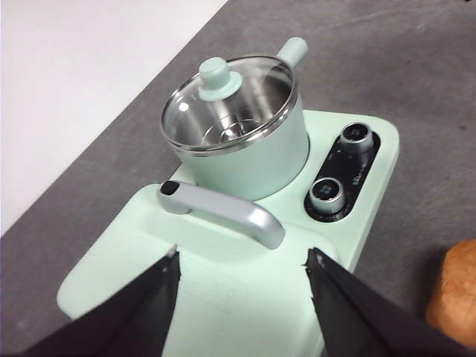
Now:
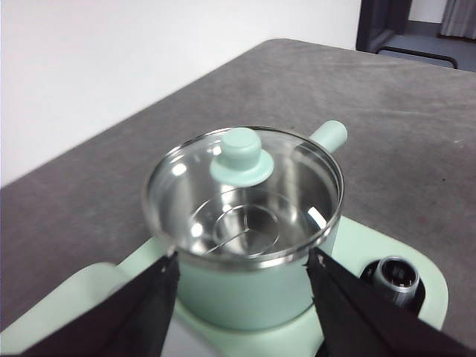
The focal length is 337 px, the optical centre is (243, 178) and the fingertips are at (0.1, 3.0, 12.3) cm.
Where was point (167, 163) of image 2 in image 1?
[173, 104]
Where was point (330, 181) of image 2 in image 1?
[288, 79]
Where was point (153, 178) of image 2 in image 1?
[165, 114]
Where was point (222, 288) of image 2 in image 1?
[228, 166]
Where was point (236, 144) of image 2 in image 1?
[208, 69]
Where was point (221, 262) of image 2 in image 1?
[221, 148]
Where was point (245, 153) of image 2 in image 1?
[217, 74]
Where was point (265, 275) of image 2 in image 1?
[252, 148]
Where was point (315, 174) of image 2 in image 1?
[279, 80]
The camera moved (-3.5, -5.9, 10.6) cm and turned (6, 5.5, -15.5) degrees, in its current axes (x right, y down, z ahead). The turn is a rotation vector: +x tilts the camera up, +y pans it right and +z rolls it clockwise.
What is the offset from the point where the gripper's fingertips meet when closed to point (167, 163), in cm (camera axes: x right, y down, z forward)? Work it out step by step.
Match in image 1: (173, 104)
Lens distortion: small
With the camera's turn undone = (173, 104) rotated by (-6, -5.5, 15.5) degrees = (159, 118)
Disparity in y = 118 - 163 = -45 px
Pixels from centre = 118 - 178 = -60 px
Depth = (focal length * move down - pixels from centre * move ahead) / disparity = (337 * (-5.9) - (-60) * 10.6) / (-45) = (-1988.3 - (-636)) / (-45) = -1352.3 / (-45) = 30.1 cm
Right of the camera = (x - centre x) * depth / focal length = (167 - 243) * 30.1 / 337 = -6.8 cm
Down from the camera = (y - centre y) * depth / focal length = (163 - 178) * 30.1 / 337 = -1.3 cm
From the fingertips = (right, down, depth) - fingertips = (-6.8, -1.3, 30.1) - (0.1, 3.0, 12.3) = (-6.9, -4.3, 17.8) cm
Between the fingers? no
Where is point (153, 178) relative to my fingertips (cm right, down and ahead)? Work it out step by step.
Match in image 1: (165, 114)
Lens distortion: small
With the camera's turn undone = (165, 114) rotated by (-6, -5.5, 15.5) degrees = (148, 126)
Disparity in y = 126 - 178 = -52 px
Pixels from centre = 126 - 178 = -52 px
Depth = (focal length * move down - pixels from centre * move ahead) / disparity = (337 * (-5.9) - (-52) * 10.6) / (-52) = (-1988.3 - (-551.2)) / (-52) = -1437.1 / (-52) = 27.6 cm
Right of the camera = (x - centre x) * depth / focal length = (153 - 243) * 27.6 / 337 = -7.4 cm
Down from the camera = (y - centre y) * depth / focal length = (178 - 178) * 27.6 / 337 = 0.0 cm
From the fingertips = (right, down, depth) - fingertips = (-7.4, 0.0, 27.6) - (0.1, 3.0, 12.3) = (-7.5, -3.0, 15.3) cm
Between the fingers? no
